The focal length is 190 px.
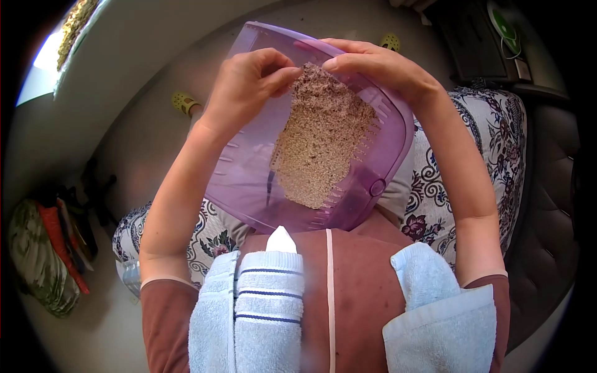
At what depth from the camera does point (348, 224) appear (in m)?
0.260

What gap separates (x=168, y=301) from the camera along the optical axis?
15.9 cm

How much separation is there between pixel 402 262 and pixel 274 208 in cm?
24.5

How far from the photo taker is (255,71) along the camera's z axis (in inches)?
6.07

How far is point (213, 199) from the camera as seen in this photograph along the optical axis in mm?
257

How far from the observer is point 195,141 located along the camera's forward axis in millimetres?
168

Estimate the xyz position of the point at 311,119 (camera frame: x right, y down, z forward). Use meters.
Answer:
(0.025, -0.106, 0.247)

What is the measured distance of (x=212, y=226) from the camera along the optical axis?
521 mm

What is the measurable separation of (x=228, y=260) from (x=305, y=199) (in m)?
0.156

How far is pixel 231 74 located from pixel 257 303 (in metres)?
0.203

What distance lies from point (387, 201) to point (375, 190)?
13.2cm

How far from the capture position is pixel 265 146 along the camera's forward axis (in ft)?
0.881

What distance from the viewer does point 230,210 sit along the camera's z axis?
10.30 inches

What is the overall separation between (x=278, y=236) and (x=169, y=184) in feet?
0.457

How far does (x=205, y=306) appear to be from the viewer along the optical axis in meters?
0.156

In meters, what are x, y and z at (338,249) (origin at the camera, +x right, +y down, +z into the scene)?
(0.048, 0.056, 0.197)

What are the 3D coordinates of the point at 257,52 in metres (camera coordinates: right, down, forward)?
(-0.037, -0.144, 0.148)
